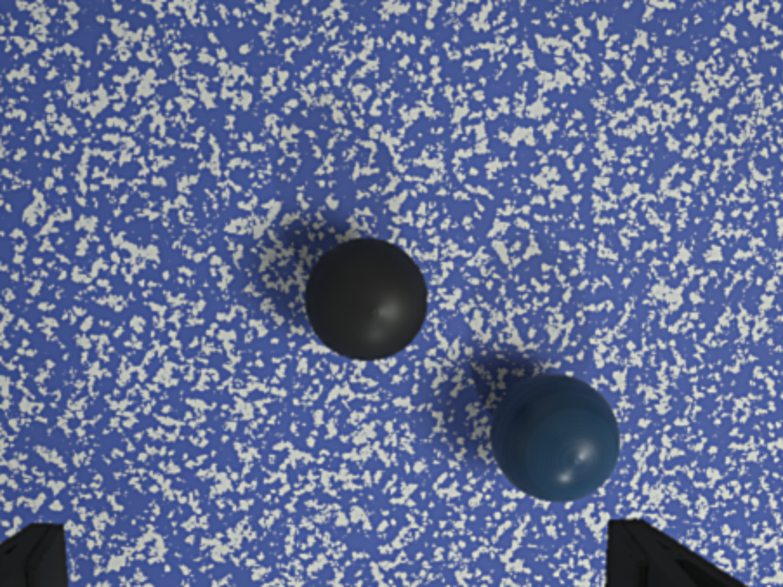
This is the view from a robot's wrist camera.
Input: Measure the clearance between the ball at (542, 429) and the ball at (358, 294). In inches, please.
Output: About 2.0 in.
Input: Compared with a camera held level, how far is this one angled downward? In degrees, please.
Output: About 75°.
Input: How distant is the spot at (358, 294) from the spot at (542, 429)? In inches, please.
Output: About 3.9 in.
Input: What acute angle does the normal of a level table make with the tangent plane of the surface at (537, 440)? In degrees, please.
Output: About 52°.
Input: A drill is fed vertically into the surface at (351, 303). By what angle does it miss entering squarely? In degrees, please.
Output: About 23°.
